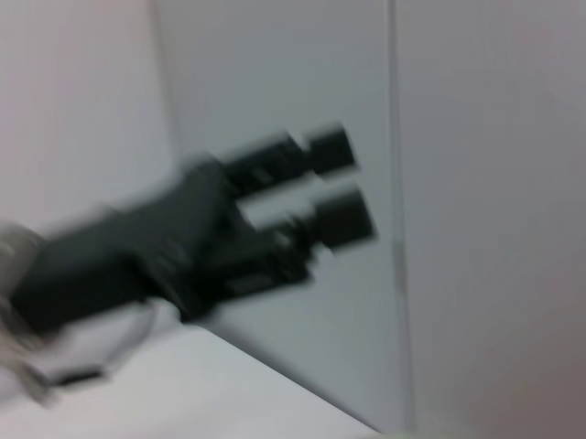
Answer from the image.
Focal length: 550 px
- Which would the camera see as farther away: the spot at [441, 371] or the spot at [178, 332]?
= spot at [178, 332]
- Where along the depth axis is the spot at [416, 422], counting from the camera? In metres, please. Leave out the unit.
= 0.502
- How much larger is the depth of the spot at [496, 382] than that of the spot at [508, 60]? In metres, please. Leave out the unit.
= 0.073
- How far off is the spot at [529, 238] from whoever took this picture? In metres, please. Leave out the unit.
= 0.369
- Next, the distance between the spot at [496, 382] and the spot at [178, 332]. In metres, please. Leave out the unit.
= 0.458
